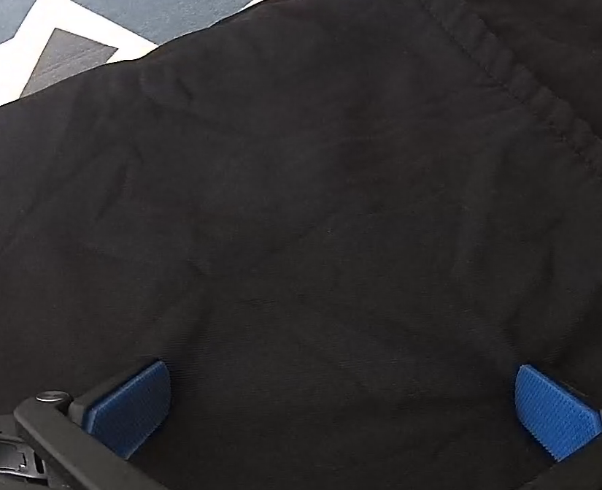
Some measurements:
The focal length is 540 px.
> closest to cam between the spot at pixel x=497, y=346 and the spot at pixel x=224, y=252?
The spot at pixel x=497, y=346 is closer.
> What's the depth to the spot at pixel x=492, y=11, in cm?
I'd say 24.1 cm.
> How much distance separates the camera from the spot at pixel x=225, y=306, in cm?
16.8 cm.
> I want the one farther from the camera, the spot at pixel x=25, y=133 or the spot at pixel x=233, y=320.
It's the spot at pixel x=25, y=133.
> What depth does the camera see the spot at pixel x=45, y=324 at, in cm?
The depth is 16.9 cm.
